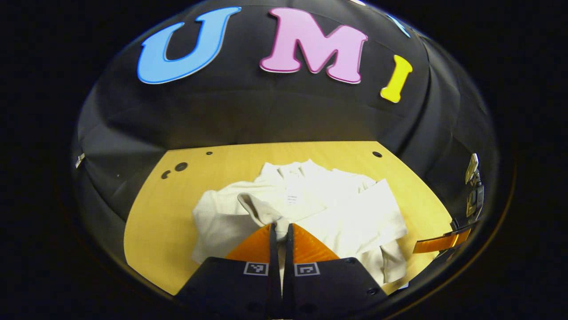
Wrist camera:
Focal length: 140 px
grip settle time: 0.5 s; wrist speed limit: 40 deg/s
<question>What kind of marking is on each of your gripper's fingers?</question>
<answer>A black-and-white square tag</answer>
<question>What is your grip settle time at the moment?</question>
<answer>My grip settle time is 0.5 s.</answer>
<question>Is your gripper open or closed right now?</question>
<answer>My gripper looks nearly closed, with just a narrow gap between the fingers.</answer>
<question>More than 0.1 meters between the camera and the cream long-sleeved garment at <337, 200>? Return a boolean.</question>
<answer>True</answer>
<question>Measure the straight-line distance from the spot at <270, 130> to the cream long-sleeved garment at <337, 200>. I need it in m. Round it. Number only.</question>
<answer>0.36</answer>
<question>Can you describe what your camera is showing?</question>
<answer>My gripper with orange fingertips is in front of a crumpled cream garment on a wooden table, with big colourful letters on a black backdrop behind it.</answer>
